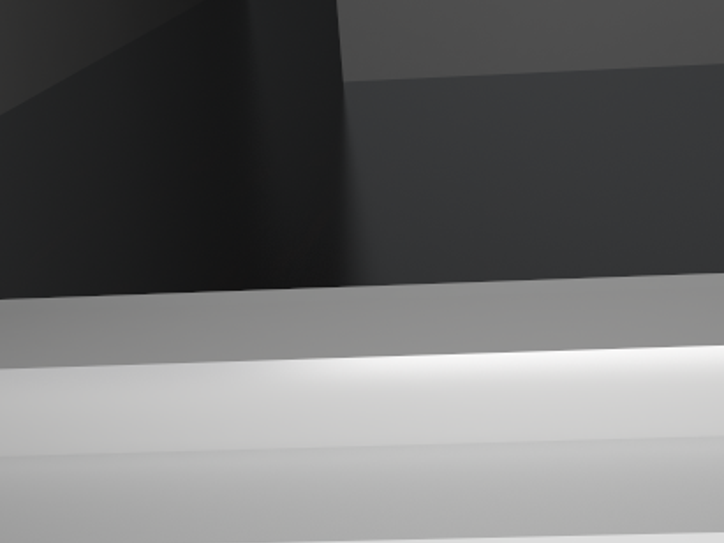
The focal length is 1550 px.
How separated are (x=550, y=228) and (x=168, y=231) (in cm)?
116

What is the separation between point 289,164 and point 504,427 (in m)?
4.46

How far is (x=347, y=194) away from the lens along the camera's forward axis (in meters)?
4.98

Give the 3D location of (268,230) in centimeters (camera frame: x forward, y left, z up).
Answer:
(468, 27, 13)

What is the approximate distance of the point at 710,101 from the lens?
583cm

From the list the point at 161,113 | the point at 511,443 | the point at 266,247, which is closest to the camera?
the point at 511,443

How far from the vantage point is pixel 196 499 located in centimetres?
98

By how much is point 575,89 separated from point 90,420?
537cm

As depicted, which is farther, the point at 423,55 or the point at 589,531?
the point at 423,55

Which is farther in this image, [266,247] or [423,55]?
[423,55]

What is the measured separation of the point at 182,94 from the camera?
22.4ft

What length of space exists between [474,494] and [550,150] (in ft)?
14.5

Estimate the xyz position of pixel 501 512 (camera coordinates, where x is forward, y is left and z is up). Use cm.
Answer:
(92, -8, -14)

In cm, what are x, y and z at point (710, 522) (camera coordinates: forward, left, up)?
(88, -20, -14)

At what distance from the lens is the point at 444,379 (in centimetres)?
100

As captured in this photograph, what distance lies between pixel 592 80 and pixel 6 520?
221 inches

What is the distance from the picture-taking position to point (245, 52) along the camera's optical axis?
776cm

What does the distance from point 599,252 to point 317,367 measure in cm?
324

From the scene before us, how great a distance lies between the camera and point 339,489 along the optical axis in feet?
3.18

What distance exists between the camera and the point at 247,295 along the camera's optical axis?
1336mm

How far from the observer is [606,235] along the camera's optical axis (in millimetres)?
4328

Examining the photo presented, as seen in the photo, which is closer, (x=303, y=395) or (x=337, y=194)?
(x=303, y=395)

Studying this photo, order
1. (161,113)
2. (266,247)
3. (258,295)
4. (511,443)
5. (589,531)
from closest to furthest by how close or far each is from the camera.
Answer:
(589,531) < (511,443) < (258,295) < (266,247) < (161,113)
